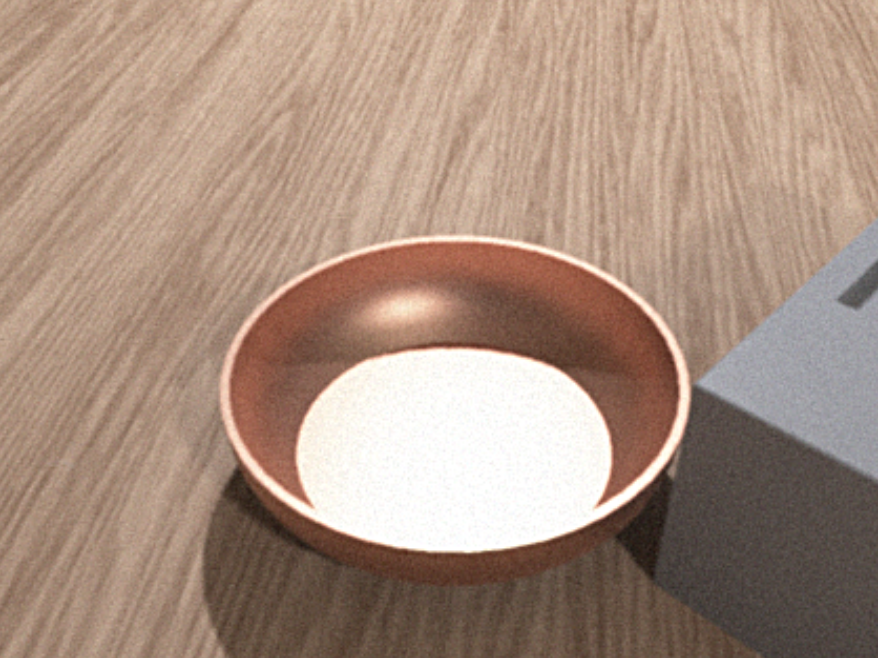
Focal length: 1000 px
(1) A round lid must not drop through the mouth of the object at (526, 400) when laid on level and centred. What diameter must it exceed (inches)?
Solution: 5 inches
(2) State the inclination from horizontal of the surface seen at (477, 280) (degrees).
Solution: 69 degrees
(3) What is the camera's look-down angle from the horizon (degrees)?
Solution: 39 degrees
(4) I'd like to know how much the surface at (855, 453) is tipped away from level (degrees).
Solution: 1 degree
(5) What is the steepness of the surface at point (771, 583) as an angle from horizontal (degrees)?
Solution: 90 degrees
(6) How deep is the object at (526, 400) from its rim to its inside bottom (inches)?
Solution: 1 inch
